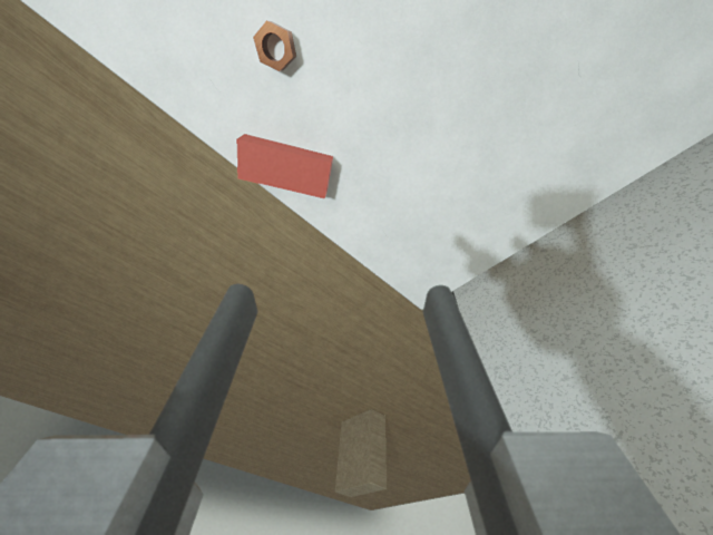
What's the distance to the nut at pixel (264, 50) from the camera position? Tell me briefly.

It's roughly 0.261 metres from the lens.

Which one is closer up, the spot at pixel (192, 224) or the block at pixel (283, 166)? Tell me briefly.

The closer one is the block at pixel (283, 166).

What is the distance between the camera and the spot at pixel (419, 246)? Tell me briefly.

0.400 metres, roughly.

